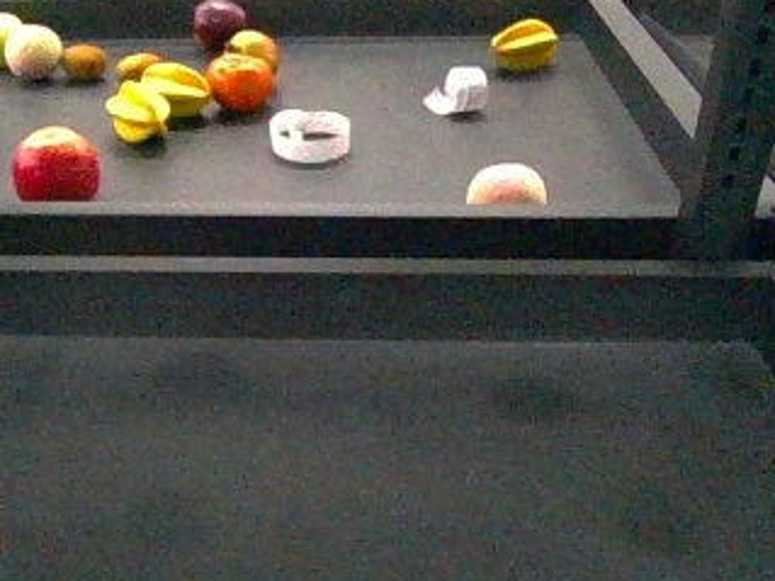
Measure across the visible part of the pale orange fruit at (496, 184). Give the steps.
Physical size ≈ 7.3 cm
Endpoints: (470, 184), (542, 184)
Size in pixels = 542 − 470 = 72 px
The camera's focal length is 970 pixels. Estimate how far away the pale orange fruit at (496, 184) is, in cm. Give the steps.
Distance from the camera = focal length × physical size ÷ size in pixels = 970 × 7.3 ÷ 72 = 98.3 cm
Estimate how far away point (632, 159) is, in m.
1.14
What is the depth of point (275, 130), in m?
1.18
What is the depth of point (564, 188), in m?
1.07
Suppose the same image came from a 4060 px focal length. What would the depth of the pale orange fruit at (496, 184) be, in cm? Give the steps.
Distance from the camera = focal length × physical size ÷ size in pixels = 4060 × 7.3 ÷ 72 = 411.6 cm
